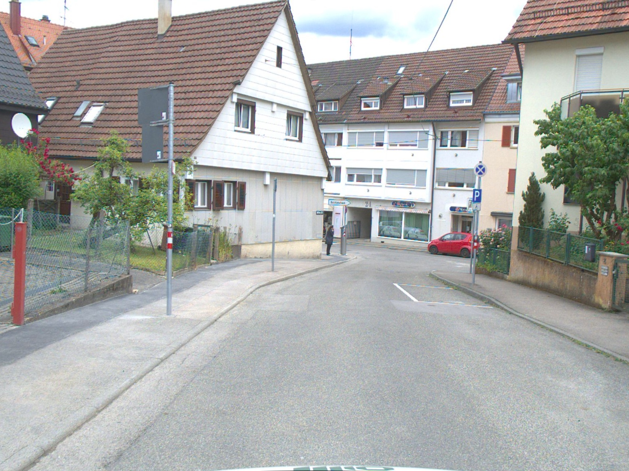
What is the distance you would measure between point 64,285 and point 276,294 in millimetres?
5412

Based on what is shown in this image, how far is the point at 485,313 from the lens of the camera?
527 inches

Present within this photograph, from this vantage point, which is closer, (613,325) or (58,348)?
(58,348)

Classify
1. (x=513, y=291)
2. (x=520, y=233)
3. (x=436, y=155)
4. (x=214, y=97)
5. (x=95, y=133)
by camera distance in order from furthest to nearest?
(x=436, y=155) → (x=95, y=133) → (x=214, y=97) → (x=520, y=233) → (x=513, y=291)

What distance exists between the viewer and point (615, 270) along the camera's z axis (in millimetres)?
13768

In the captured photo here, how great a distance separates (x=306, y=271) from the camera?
22.8 m

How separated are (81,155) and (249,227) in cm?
722

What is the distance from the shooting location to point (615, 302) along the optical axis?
13.8m

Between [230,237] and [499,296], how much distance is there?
11.7 m

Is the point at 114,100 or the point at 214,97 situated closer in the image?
the point at 214,97

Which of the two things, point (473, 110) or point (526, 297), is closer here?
point (526, 297)

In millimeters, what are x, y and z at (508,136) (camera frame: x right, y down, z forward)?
(13271, -6478, 43587)

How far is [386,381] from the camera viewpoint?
6.71 metres

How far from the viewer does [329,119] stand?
53453 millimetres

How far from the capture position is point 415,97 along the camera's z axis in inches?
1903

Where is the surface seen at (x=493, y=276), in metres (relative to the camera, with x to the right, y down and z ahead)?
(6.69, 1.46, 23.79)

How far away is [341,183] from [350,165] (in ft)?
5.40

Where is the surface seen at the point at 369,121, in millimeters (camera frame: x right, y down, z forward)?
(4391, -8661, 50381)

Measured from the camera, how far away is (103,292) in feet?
36.7

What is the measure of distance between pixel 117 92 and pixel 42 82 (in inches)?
245

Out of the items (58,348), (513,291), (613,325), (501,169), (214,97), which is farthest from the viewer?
(501,169)

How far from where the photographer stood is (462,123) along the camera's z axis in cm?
4583

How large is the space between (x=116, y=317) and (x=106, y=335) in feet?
5.00
